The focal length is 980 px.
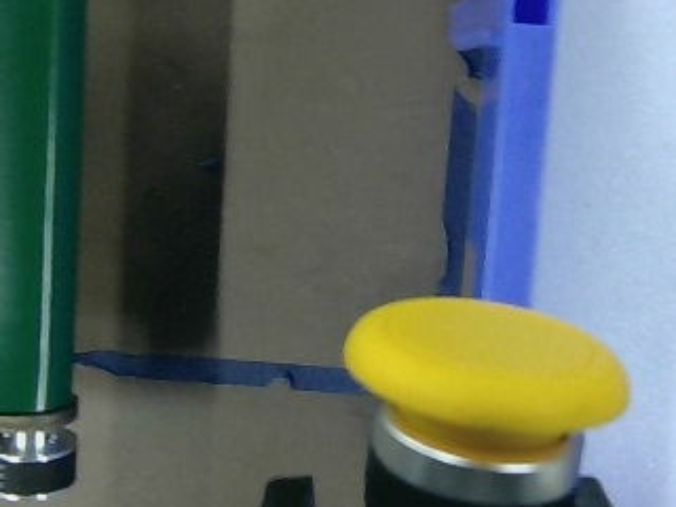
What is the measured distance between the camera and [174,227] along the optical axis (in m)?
0.371

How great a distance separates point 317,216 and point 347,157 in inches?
0.98

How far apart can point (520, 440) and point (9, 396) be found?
0.696ft

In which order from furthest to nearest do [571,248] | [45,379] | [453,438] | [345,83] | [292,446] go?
[292,446] → [345,83] → [571,248] → [45,379] → [453,438]

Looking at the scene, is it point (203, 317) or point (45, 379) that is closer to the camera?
point (45, 379)

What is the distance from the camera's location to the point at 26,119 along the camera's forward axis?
0.976ft

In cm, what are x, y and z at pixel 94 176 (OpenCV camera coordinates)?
(-9.1, -2.9, 36.8)

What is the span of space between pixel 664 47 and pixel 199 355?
0.203m

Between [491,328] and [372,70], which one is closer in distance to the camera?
[491,328]

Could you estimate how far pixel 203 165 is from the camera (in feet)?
1.202

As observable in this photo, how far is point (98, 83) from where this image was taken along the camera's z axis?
0.361 m

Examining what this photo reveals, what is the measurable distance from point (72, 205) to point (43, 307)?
3.2cm

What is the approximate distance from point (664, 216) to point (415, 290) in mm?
95

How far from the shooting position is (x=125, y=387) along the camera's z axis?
0.383 meters

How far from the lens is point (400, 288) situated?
0.374 m

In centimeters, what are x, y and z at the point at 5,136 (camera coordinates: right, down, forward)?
(-10.1, -3.6, 29.8)

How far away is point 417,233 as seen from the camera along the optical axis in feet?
1.214

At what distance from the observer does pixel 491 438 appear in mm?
141

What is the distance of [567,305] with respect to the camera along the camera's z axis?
34.1cm

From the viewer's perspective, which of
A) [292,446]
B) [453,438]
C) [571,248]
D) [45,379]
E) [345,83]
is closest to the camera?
[453,438]

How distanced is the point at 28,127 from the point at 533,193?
0.158 meters

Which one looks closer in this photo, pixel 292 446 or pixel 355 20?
pixel 355 20

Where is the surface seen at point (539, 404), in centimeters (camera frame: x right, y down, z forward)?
(2.9, 2.1, 14.1)
